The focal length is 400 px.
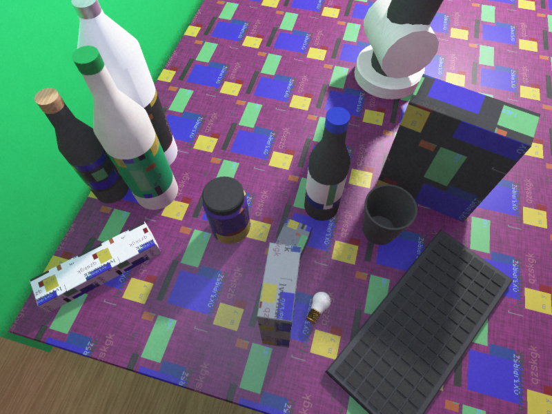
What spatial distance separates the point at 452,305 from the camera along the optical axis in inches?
23.37

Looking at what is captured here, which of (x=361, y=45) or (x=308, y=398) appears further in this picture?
(x=361, y=45)

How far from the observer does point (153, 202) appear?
0.68 m

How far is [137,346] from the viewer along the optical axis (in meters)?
0.58

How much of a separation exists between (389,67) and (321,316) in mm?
478

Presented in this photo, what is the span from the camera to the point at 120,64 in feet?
1.75

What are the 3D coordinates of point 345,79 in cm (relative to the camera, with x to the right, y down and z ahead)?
(14.9, -27.3, 84.7)

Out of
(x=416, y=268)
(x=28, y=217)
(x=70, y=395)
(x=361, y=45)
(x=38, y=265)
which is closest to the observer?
(x=416, y=268)

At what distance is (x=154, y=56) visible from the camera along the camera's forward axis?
4.699 feet

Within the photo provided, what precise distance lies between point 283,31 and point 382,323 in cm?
68.9

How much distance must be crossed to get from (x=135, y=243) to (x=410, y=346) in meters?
0.44

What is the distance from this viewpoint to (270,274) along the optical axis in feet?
1.52

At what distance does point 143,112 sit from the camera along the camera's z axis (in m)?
0.55

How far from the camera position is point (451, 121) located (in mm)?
522

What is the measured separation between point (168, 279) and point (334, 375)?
0.29 metres

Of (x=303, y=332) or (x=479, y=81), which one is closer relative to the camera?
(x=303, y=332)

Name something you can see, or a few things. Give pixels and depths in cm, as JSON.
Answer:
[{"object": "bottle", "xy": [127, 134], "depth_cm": 53.1}, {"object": "bulb", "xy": [318, 306], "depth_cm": 58.8}, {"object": "box", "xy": [94, 267], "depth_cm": 60.8}]

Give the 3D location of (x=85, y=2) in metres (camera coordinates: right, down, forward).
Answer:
(-0.233, -0.250, 0.482)
